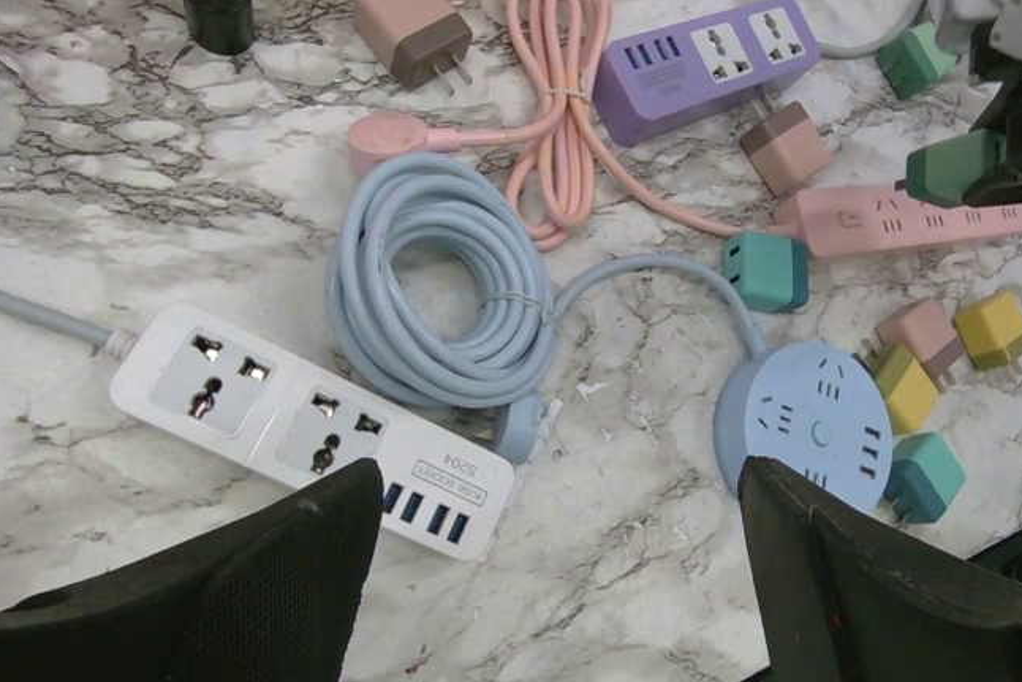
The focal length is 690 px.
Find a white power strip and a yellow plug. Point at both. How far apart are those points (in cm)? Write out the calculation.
White power strip: pixel (212, 385), depth ~ 26.6 cm
Yellow plug: pixel (991, 322), depth ~ 47.3 cm
Difference in the image plane ~ 42.7 cm
Depth difference = 47.3 - 26.6 = 20.7 cm
Distance = sqrt(difference in the image plane**2 + depth difference**2) = sqrt(42.7**2 + 20.7**2) = 47.5 cm
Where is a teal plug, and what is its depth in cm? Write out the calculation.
Location: (763, 255)
Edge pixels: (723, 272), (809, 272)
Apparent size = 809 - 723 = 86 px
Actual size ~ 5.1 cm
Distance from the camera = focal length * actual size / apparent size = 690 * 5.1 / 86 = 40.9 cm
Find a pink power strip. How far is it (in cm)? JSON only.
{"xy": [856, 220], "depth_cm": 42.9}
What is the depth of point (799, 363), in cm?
39.0
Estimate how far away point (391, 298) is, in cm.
26.8
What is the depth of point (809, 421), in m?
0.39
